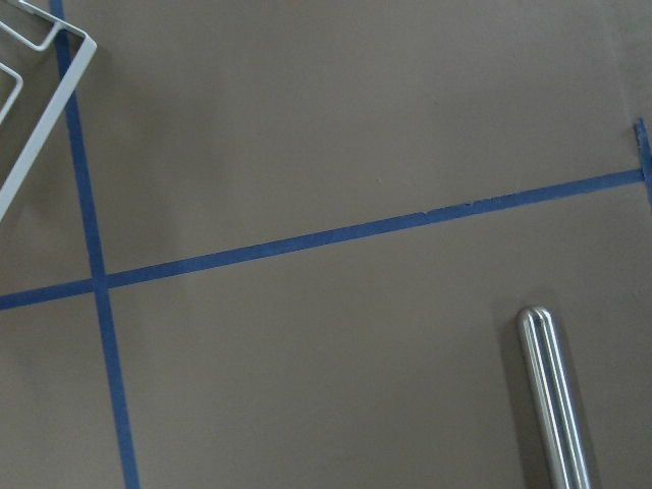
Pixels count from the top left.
- For this image, determine the depth of the spot at (312,52). Measure in mm. No need to be exact. Use a full sentence.
- From the lens, the spot at (312,52) is about 344 millimetres away.
- For this image, determine the depth of the spot at (443,117). Measure in mm. No need to be exact. Use a full sentence.
- From the lens, the spot at (443,117) is about 342 millimetres away.
- For this image, determine the depth of the spot at (398,101). Measure in mm. No need to be exact. Use a full sentence.
- From the lens, the spot at (398,101) is about 343 millimetres away.
- For this image, determine the depth of the spot at (255,383). Measure in mm. No need to be exact. Use a full sentence.
- From the lens, the spot at (255,383) is about 328 millimetres away.
